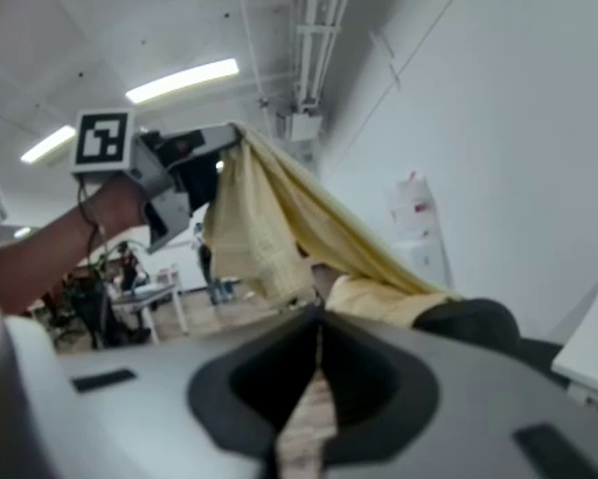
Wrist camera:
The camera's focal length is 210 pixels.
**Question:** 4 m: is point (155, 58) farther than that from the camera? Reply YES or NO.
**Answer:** NO

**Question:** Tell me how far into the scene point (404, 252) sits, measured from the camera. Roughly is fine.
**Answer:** Approximately 1.4 m

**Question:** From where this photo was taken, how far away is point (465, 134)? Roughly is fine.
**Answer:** Approximately 0.8 m

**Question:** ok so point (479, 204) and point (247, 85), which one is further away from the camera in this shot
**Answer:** Point (247, 85)

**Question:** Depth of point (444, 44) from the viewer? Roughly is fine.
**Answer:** Approximately 0.7 m

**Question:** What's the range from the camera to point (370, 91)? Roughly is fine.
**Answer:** Approximately 1.7 m

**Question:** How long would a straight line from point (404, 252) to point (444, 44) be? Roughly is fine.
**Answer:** Approximately 1.4 m

